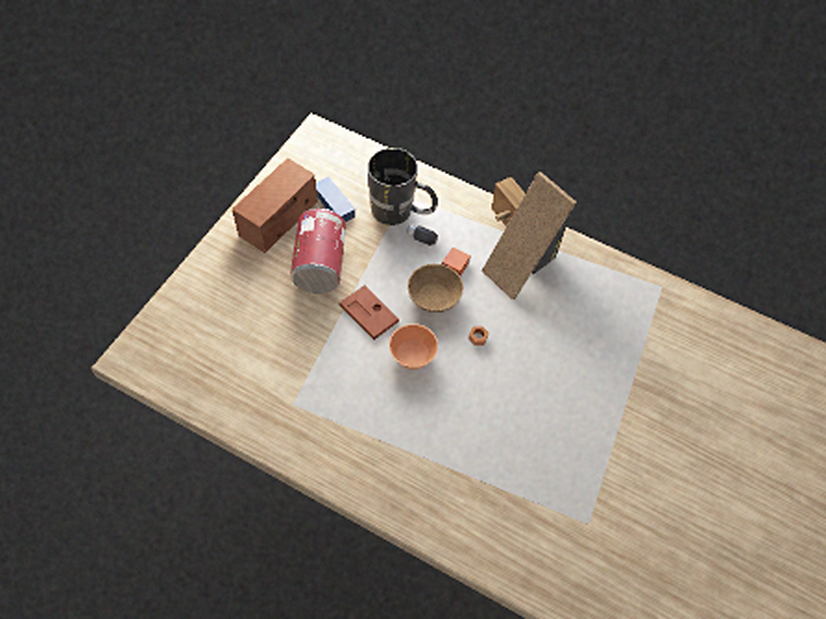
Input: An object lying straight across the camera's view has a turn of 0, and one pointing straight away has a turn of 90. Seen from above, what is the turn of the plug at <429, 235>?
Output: around 25°
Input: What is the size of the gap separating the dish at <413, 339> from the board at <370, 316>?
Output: around 2.7 cm
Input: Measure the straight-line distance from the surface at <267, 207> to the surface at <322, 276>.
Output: around 14.3 cm
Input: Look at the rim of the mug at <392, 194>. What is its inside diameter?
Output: around 7.3 cm
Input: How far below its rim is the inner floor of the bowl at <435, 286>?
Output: around 2.6 cm
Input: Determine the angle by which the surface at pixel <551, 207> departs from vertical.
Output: around 26°
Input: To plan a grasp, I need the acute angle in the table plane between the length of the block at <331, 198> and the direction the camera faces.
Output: around 39°
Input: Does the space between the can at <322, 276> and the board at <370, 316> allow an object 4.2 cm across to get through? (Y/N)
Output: N
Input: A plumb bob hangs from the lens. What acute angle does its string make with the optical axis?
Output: around 32°
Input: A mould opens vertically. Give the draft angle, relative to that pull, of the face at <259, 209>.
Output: around 89°
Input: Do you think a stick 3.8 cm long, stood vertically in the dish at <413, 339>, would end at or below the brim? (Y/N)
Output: N
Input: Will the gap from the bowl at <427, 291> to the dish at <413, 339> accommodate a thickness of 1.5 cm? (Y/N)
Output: Y
